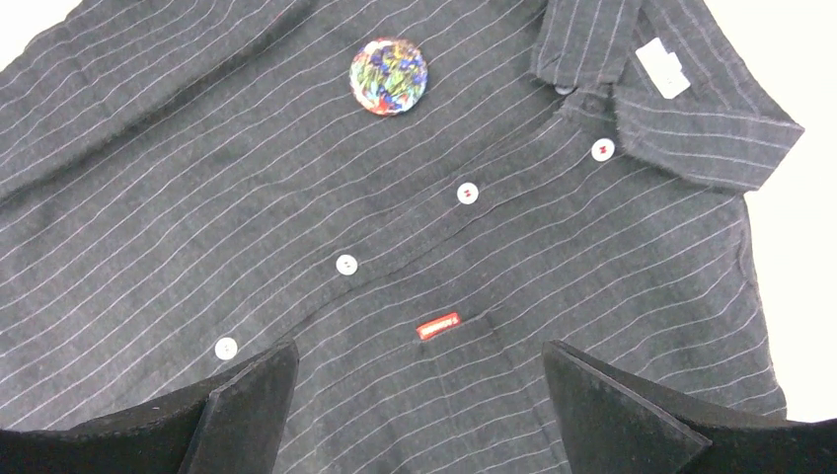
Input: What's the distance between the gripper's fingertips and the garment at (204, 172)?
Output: Estimated at 177 mm.
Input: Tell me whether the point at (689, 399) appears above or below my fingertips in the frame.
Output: The point at (689, 399) appears below the fingertips in the frame.
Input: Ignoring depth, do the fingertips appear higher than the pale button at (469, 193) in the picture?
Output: No.
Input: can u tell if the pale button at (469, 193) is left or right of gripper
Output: I'd say right.
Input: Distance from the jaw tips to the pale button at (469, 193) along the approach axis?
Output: Something like 114 mm.
